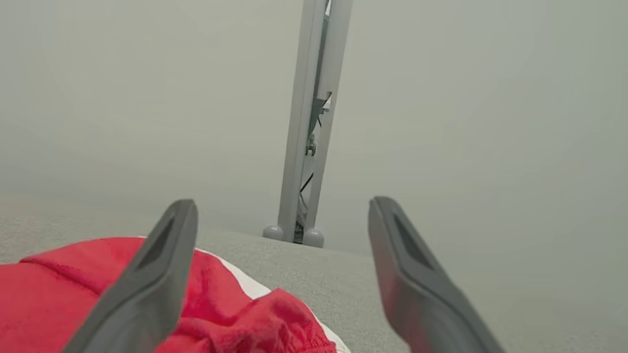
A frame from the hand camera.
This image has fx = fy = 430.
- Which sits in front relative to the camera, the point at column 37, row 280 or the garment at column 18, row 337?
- The garment at column 18, row 337.
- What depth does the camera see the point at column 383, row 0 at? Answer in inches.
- 26in.
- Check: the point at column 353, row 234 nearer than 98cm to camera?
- Yes.
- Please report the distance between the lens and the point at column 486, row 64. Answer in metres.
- 0.67m.
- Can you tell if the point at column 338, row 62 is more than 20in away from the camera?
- Yes.
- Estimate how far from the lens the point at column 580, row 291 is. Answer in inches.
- 31in.
